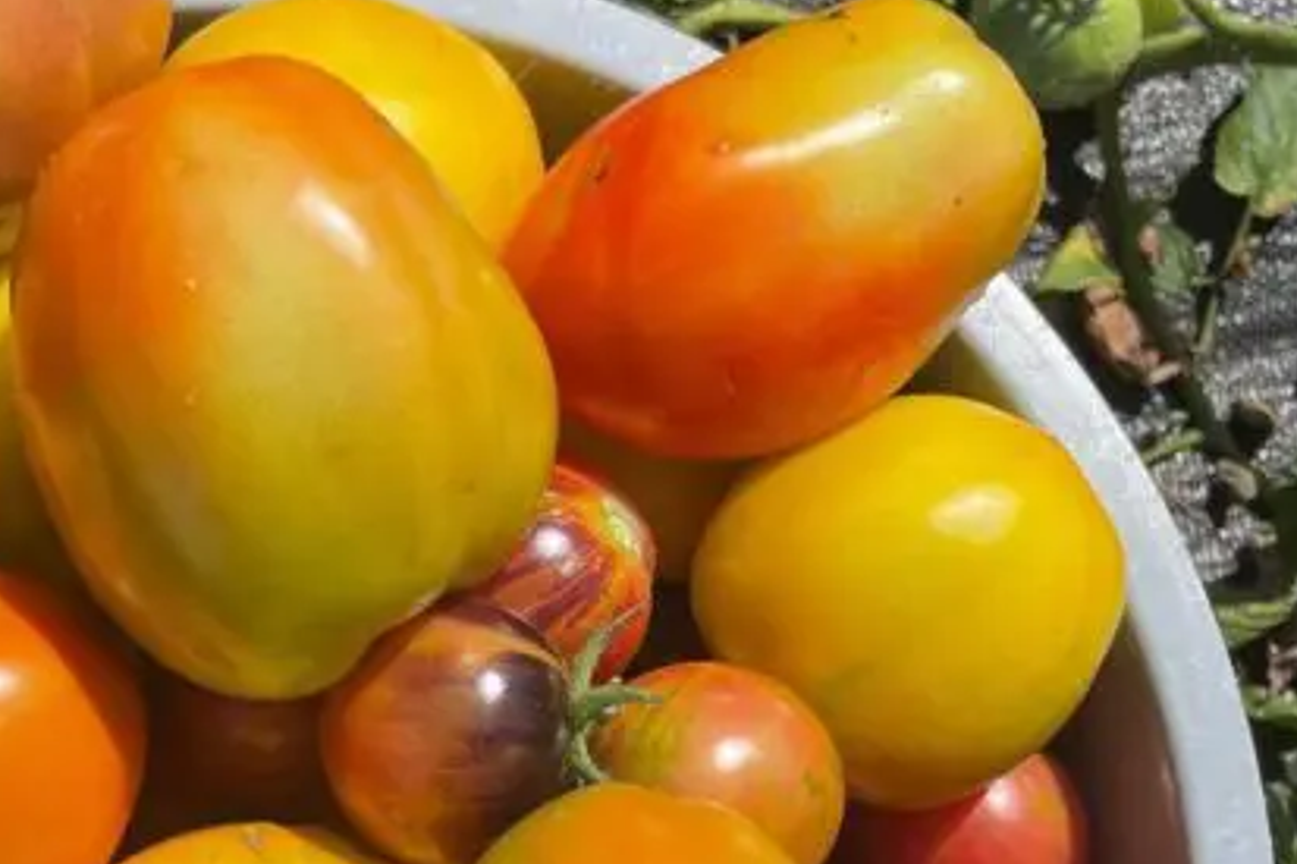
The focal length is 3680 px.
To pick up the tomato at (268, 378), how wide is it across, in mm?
69
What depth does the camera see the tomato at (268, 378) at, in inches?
19
